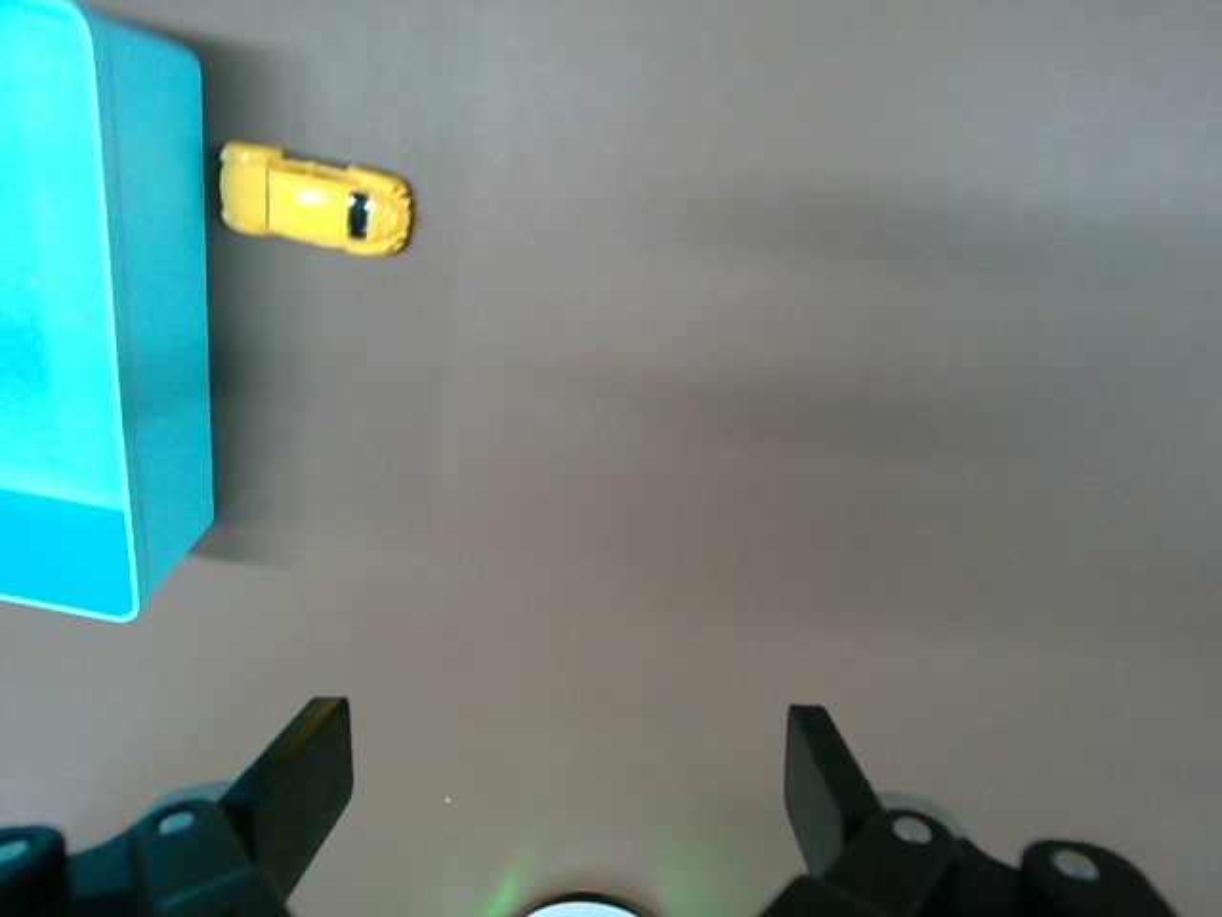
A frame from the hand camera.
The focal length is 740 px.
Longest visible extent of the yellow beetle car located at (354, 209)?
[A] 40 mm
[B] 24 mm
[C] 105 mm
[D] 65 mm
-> [C] 105 mm
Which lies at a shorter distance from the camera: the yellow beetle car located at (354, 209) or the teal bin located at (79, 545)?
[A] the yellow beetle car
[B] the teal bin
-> [A] the yellow beetle car
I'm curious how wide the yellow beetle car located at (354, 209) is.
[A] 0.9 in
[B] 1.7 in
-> [B] 1.7 in
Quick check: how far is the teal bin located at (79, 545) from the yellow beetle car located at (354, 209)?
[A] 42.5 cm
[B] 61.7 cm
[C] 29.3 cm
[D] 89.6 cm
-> [C] 29.3 cm
